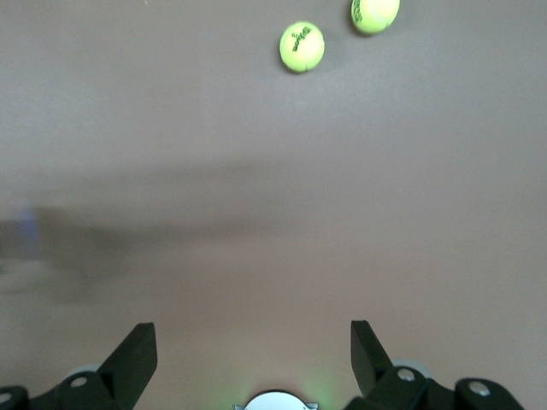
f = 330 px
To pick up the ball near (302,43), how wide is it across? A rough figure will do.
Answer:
67 mm
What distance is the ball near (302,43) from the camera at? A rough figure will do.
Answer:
479 mm
